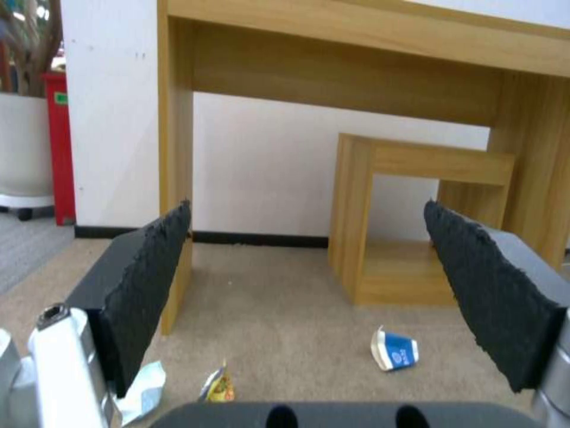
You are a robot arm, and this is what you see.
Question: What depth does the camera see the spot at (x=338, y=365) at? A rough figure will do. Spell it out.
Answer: Eight hundred four millimetres.

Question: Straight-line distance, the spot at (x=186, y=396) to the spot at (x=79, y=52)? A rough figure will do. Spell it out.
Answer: One thousand two hundred seventeen millimetres.

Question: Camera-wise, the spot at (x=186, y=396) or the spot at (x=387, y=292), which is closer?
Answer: The spot at (x=186, y=396).

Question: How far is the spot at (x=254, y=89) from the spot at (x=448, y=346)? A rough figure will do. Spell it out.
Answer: Nine hundred fifty-seven millimetres.

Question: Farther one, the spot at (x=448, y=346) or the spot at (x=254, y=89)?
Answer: The spot at (x=254, y=89).

